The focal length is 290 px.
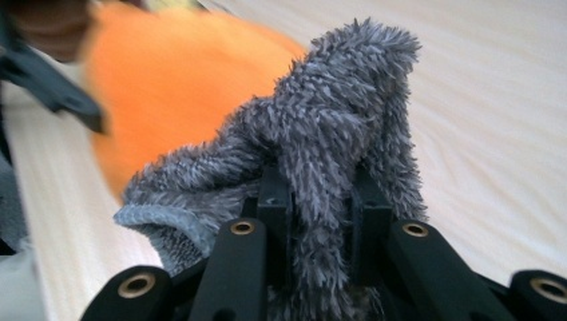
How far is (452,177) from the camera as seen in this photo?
19.0 centimetres

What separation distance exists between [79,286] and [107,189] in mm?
68

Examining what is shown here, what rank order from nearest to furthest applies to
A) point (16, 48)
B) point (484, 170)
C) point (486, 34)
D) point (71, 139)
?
point (16, 48)
point (484, 170)
point (71, 139)
point (486, 34)

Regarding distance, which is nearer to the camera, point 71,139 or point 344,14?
point 71,139

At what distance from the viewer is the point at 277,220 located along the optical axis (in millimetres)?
71

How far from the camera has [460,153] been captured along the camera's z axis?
201mm

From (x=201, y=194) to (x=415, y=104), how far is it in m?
0.203

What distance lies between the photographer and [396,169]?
0.092 meters

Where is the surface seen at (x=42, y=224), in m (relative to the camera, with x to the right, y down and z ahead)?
(-0.161, 0.043, 0.193)

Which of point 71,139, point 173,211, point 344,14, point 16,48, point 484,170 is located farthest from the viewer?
point 344,14

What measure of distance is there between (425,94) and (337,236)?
211 millimetres

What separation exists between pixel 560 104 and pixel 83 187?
0.364m

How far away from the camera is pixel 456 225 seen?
0.169 m

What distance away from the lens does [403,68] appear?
81 mm

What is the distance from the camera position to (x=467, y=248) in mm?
160

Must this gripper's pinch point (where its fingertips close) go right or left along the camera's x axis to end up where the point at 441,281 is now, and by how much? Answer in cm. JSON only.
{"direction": "right", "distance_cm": 2.0}

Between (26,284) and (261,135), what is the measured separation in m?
0.298

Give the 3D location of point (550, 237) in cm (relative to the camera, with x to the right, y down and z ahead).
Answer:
(14.8, 4.3, 16.0)

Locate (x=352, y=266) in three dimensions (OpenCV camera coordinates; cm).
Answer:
(1.8, 2.8, 7.5)

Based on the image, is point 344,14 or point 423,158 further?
point 344,14

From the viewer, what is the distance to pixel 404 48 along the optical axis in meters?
0.079

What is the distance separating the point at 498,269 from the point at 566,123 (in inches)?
5.44

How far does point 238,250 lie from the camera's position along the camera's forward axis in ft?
0.198

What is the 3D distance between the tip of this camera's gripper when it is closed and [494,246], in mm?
125

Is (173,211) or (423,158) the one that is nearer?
(173,211)

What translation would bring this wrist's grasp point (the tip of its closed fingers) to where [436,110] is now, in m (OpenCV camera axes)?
(0.113, -0.046, 0.117)

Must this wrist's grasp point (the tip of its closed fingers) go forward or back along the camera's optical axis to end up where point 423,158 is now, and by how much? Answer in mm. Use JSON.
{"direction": "forward", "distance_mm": 89}
